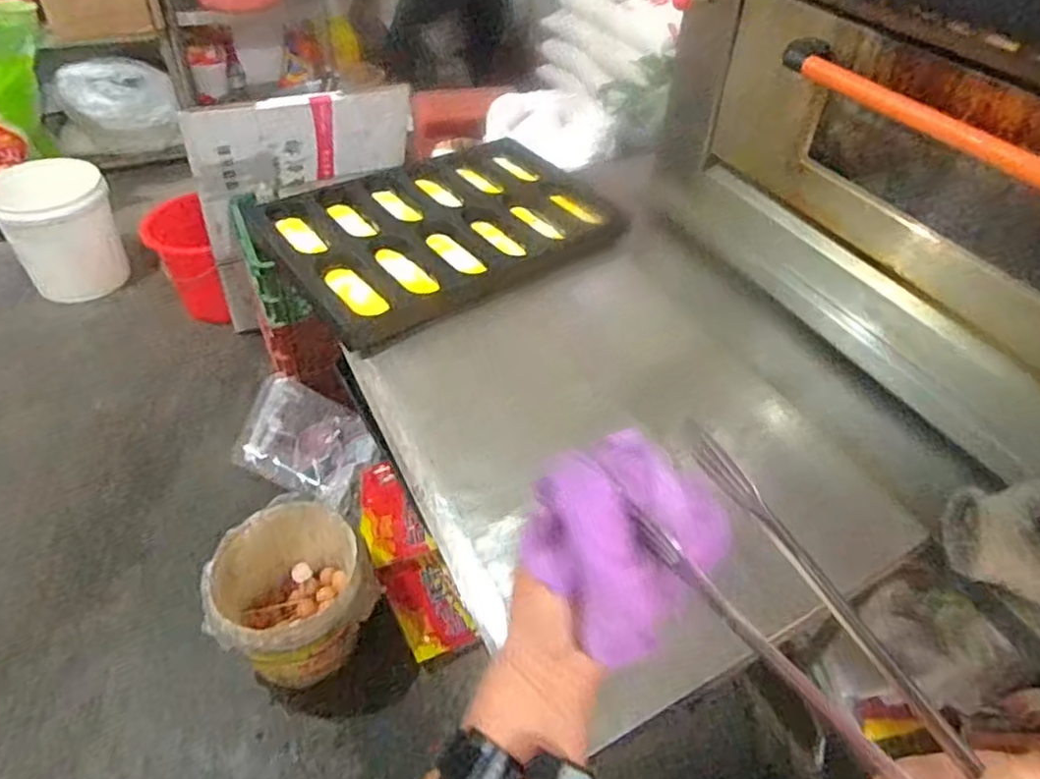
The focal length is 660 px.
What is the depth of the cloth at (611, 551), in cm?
37.1
